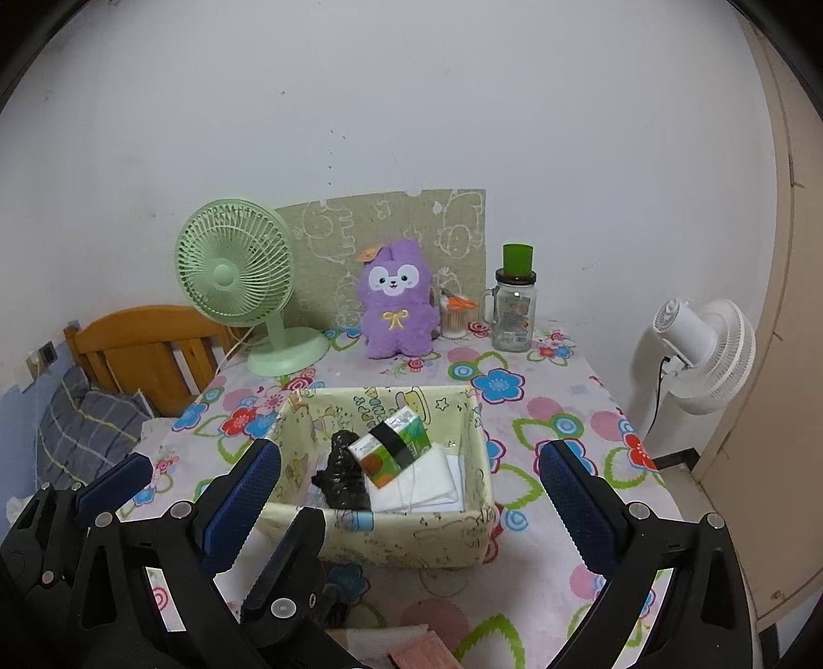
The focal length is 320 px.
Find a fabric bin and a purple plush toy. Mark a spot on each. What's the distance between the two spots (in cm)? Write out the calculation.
Fabric bin: at (421, 540), depth ≈ 19.9 cm
Purple plush toy: at (398, 321), depth ≈ 54.1 cm
Difference across the image ≈ 18.9 cm
Depth difference = 54.1 - 19.9 = 34.2 cm
Distance = √(difference across the image² + depth difference²) = √(18.9² + 34.2²) = 39.1 cm
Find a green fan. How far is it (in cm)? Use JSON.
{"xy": [232, 254], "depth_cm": 39.3}
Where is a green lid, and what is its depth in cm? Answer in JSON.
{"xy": [515, 254], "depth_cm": 48.0}
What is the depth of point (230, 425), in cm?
42.5
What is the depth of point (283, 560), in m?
0.075
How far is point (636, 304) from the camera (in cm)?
63.8
